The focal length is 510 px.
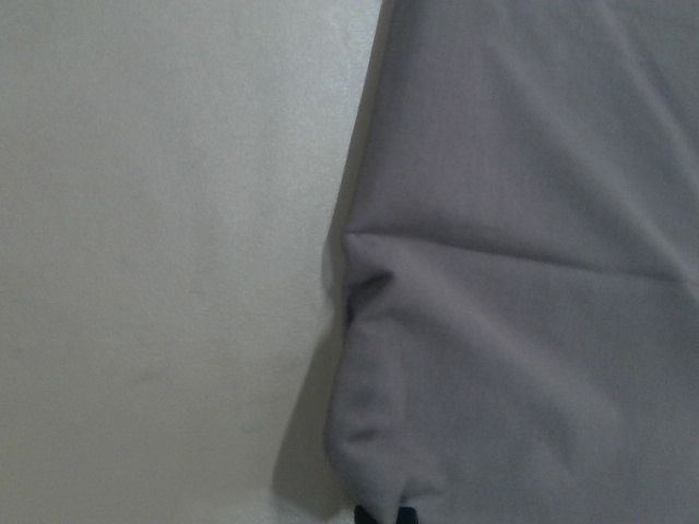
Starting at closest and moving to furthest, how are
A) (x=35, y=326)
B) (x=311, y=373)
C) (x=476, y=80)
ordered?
(x=35, y=326) < (x=311, y=373) < (x=476, y=80)

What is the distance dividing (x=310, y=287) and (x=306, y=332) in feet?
0.049

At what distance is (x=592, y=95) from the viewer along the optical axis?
0.719 feet

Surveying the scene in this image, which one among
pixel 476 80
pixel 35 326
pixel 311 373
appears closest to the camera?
pixel 35 326

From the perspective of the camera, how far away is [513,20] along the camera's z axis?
0.207 meters

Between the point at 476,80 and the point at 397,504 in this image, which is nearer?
the point at 397,504

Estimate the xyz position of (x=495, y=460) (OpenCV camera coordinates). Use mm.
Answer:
(52, 70, 183)

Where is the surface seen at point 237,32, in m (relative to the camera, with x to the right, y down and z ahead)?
(-0.037, -0.076, 0.166)

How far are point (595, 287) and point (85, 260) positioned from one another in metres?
0.190

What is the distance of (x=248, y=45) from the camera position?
0.549ft

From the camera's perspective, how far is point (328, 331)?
172 millimetres

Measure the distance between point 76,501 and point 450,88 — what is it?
18.3 cm

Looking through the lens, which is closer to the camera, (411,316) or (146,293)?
(146,293)

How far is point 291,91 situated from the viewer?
0.172 meters

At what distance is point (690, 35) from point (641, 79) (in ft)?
0.146

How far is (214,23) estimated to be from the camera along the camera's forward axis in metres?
0.163

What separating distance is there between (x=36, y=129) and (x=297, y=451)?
12.4 cm

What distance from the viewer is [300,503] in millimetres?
165

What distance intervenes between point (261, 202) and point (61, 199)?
57 mm

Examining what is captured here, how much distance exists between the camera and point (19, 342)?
139 mm

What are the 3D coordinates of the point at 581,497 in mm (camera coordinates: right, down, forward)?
(92, 92, 201)

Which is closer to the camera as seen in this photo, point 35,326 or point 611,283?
point 35,326

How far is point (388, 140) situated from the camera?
18.1 centimetres
